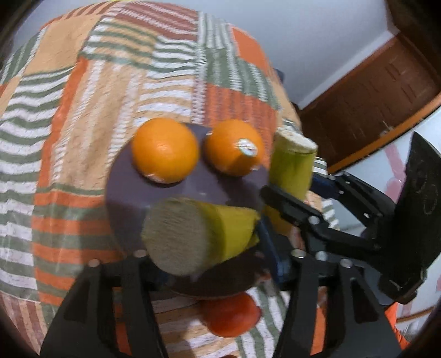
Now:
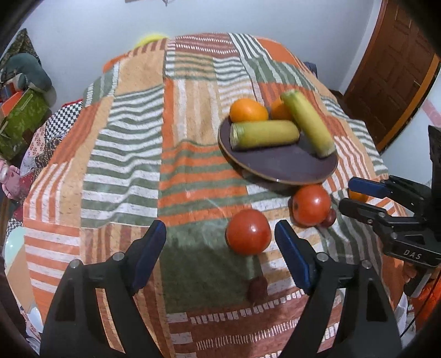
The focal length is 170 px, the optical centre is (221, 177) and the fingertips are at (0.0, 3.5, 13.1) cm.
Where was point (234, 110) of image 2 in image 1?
[138, 145]
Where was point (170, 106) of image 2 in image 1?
[66, 106]
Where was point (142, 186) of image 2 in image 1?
[16, 248]
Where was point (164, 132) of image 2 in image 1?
[45, 155]
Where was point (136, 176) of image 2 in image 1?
[7, 232]
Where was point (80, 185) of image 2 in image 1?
out of view
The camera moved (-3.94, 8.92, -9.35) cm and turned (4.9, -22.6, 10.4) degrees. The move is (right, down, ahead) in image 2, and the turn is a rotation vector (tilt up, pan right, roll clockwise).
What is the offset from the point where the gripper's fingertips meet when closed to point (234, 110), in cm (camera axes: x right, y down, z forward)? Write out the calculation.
Same point in image 1: (138, 145)
Lens distortion: large, but it mostly cancels out here
Corrected for the turn = (138, 145) rotated by (-4.9, 22.6, -10.4) degrees = (208, 170)
Parallax in y = 170 - 110 = 60 px
Pixels from centre = 170 - 177 = -7 px
Depth = (focal length * move down - pixels from centre * move ahead) / parallax = (170 * 8.92 - (-7) * (-9.35)) / 60 = (1516.4 - 65.45) / 60 = 1450.95 / 60 = 24.2 cm
Right of the camera ≈ 2.0 cm
Down from the camera ≈ -10.1 cm
Offset = (right, down, depth) - fingertips = (2.0, -10.1, 24.2) - (0.0, 3.5, 13.1) = (2.0, -13.6, 11.1) cm
Between the fingers? no
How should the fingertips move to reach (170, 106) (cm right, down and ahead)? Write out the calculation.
Same point in image 1: (66, 106)
Lens distortion: large, but it mostly cancels out here
Corrected for the turn = (66, 106) rotated by (-4.9, 22.6, -10.4) degrees = (156, 153)
Parallax in y = 153 - 106 = 47 px
Pixels from centre = 153 - 177 = -24 px
Depth = (focal length * move down - pixels from centre * move ahead) / parallax = (170 * 8.92 - (-24) * (-9.35)) / 47 = (1516.4 - 224.4) / 47 = 1292 / 47 = 27.5 cm
Right of the camera ≈ -9.0 cm
Down from the camera ≈ -12.7 cm
Offset = (right, down, depth) - fingertips = (-9.0, -12.7, 27.5) - (0.0, 3.5, 13.1) = (-9.0, -16.2, 14.4) cm
Between the fingers? no
